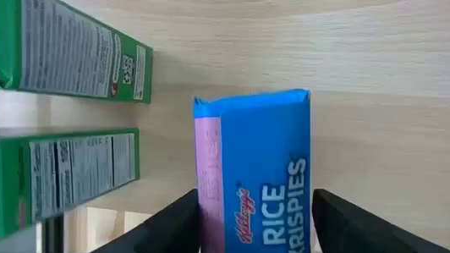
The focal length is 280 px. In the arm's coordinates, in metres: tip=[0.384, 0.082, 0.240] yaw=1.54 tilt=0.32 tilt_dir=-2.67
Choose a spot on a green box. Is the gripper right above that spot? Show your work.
Green box: pixel (42, 49)
Going straight down, the gripper lands at: (262, 202)
Error right in the picture ~ -0.085 m
Error up in the picture ~ 0.060 m
Picture right, in the arm's axes = (cos(yaw), sin(yaw)) = (cos(1.54), sin(1.54)) = (0.031, 1.000)
Picture up, in the arm's axes = (-sin(yaw), cos(yaw)) = (-1.000, 0.031)
Move = error right * picture right + error up * picture up = -0.085 * (0.031, 1.000) + 0.060 * (-1.000, 0.031) = (-0.063, -0.083) m
Target = tip + move = (0.384, 0.082) + (-0.063, -0.083) = (0.321, -0.001) m
Length of the move = sqrt((-0.063)**2 + (-0.083)**2) = 0.104 m
Lined up (within 0.02 m)? 0.104 >= 0.02, so no
